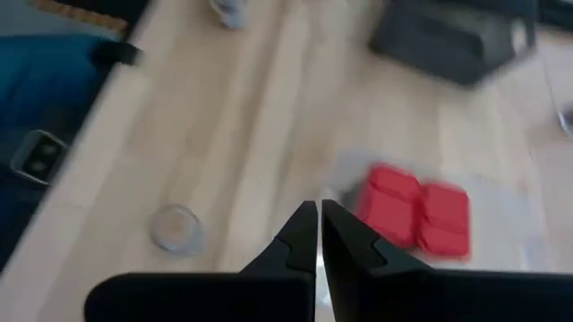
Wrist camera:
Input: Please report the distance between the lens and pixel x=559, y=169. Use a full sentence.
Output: In camera coordinates, pixel x=559, y=169 has a depth of 38.7 centimeters.
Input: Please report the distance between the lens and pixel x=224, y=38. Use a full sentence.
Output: In camera coordinates, pixel x=224, y=38 has a depth of 39.5 centimeters.
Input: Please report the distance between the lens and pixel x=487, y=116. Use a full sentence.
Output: In camera coordinates, pixel x=487, y=116 has a depth of 40.6 centimeters.
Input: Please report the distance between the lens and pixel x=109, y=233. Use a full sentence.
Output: In camera coordinates, pixel x=109, y=233 has a depth of 28.3 centimeters.
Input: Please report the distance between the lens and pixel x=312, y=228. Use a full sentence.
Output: In camera coordinates, pixel x=312, y=228 has a depth of 8.0 centimeters.
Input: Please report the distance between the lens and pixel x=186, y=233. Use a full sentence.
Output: In camera coordinates, pixel x=186, y=233 has a depth of 24.5 centimeters.
